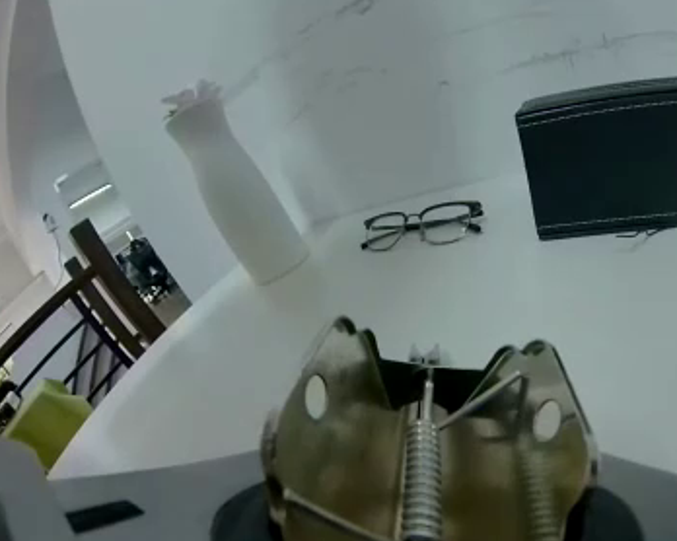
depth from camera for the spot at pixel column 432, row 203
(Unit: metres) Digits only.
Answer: 0.349
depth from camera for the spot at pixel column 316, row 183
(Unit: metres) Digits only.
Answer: 0.493
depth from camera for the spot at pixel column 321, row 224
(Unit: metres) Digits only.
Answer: 0.512
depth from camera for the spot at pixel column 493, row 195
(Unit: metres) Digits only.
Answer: 0.282
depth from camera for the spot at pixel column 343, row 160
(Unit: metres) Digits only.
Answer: 0.442
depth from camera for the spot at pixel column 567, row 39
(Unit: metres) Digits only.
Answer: 0.206
